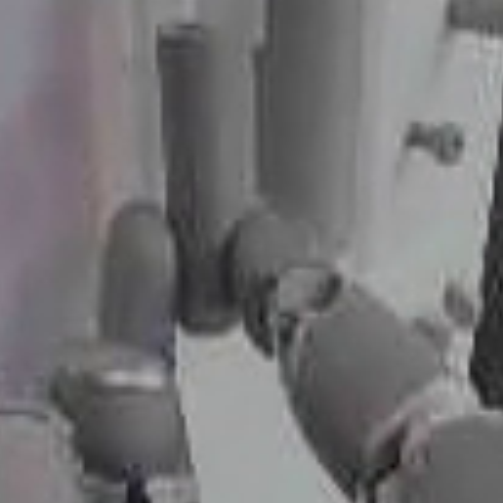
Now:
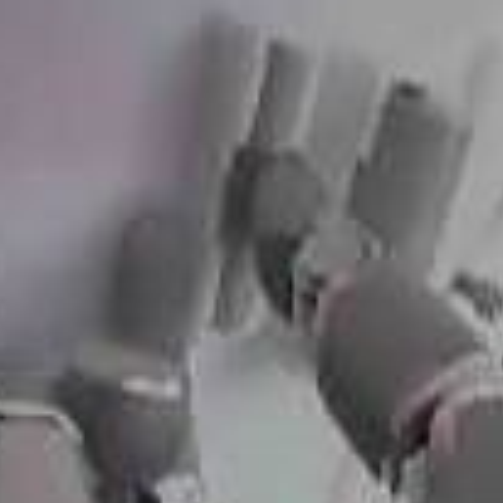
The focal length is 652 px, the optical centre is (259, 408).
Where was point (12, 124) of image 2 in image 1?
out of view
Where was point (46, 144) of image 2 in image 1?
out of view
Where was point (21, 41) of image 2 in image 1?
out of view
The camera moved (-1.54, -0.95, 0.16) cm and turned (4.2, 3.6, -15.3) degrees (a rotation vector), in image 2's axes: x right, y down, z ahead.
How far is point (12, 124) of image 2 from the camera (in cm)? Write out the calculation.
Same point in image 1: out of view, so can't triangulate
Depth ≈ 9.9 cm
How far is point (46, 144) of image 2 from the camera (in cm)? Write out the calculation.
Same point in image 1: out of view, so can't triangulate
Depth ≈ 10.5 cm
